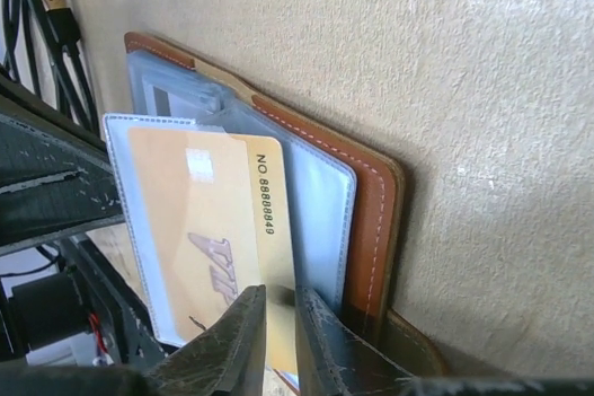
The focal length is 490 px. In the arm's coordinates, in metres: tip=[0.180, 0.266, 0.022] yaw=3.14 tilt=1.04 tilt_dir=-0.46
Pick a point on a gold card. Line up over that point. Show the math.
Gold card: at (211, 174)
Going straight down, the gripper lands at: (283, 299)
Error right in the image: about -0.022 m
Error up in the image: about 0.035 m
Image right, in the arm's axes = (cos(yaw), sin(yaw)) = (cos(3.14), sin(3.14)) = (-1.000, 0.002)
Image up, in the arm's axes = (-sin(yaw), cos(yaw)) = (-0.002, -1.000)
Move = error right * image right + error up * image up = -0.022 * (-1.000, 0.002) + 0.035 * (-0.002, -1.000) = (0.022, -0.035) m
Goal = tip + move = (0.180, 0.266) + (0.022, -0.035) = (0.202, 0.231) m
Distance to move = sqrt(0.022^2 + (-0.035)^2) = 0.041 m
Lined up before moving (within 0.02 m)? 0.041 >= 0.02, so no
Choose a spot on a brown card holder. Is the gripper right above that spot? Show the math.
Brown card holder: at (377, 323)
Going straight down, the gripper lands at: (283, 299)
Error right in the image: about 0.033 m
Error up in the image: about 0.008 m (measured in the arm's xy plane; from this camera angle, the point appears below the landing spot)
Image right, in the arm's axes = (cos(yaw), sin(yaw)) = (cos(3.14), sin(3.14)) = (-1.000, 0.002)
Image up, in the arm's axes = (-sin(yaw), cos(yaw)) = (-0.002, -1.000)
Move = error right * image right + error up * image up = 0.033 * (-1.000, 0.002) + 0.008 * (-0.002, -1.000) = (-0.033, -0.008) m
Goal = tip + move = (0.180, 0.266) + (-0.033, -0.008) = (0.147, 0.258) m
Distance to move = sqrt((-0.033)^2 + (-0.008)^2) = 0.034 m
Lined up (within 0.02 m)? 0.034 >= 0.02, so no
